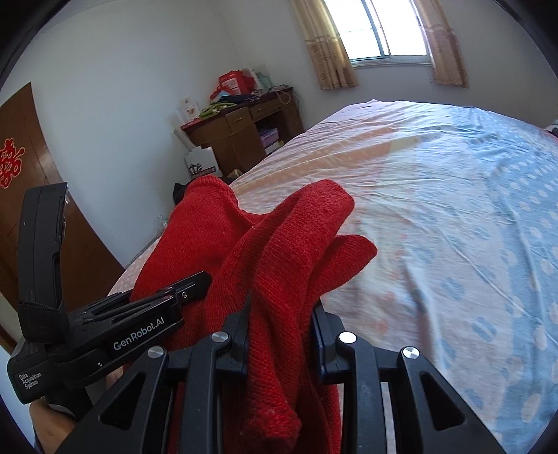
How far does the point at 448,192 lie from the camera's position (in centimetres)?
26.0

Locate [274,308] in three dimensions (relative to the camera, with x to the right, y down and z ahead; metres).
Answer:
(-0.002, 0.029, 0.086)

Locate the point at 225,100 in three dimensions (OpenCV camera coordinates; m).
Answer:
(-0.454, -1.129, 1.448)

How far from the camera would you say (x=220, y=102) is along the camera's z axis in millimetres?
1431

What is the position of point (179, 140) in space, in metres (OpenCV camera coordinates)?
(-0.930, -0.904, 1.668)

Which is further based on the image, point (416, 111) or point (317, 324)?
point (416, 111)

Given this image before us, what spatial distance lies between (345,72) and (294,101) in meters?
0.68

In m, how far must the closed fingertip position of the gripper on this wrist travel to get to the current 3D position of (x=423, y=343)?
0.13

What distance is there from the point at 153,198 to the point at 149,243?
1.302 feet

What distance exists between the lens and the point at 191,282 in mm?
151

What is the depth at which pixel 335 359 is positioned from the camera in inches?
2.70

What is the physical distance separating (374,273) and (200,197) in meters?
0.20

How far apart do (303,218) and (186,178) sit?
199.7 centimetres

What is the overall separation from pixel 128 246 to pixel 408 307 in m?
1.91

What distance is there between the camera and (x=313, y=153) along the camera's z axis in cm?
47.8

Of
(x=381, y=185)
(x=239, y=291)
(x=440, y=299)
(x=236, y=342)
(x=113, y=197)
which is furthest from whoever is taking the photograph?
(x=113, y=197)

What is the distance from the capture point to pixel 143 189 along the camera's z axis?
4.925ft

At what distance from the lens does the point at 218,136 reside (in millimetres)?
1562

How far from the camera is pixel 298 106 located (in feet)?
6.90

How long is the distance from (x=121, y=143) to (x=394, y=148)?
6.027 ft

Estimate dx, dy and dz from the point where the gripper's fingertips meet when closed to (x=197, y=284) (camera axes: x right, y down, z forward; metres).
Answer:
(-0.065, -0.001, 0.024)

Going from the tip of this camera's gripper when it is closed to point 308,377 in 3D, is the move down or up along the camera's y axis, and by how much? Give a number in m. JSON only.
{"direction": "down", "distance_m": 0.023}

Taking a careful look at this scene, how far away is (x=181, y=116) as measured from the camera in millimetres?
1601

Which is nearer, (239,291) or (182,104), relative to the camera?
(239,291)

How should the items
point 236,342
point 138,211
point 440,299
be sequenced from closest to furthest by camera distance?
1. point 236,342
2. point 440,299
3. point 138,211

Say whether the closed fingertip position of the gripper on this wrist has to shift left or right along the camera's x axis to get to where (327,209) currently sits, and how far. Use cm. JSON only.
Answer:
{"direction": "right", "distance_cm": 2.6}

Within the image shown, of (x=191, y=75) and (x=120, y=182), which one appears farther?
(x=191, y=75)
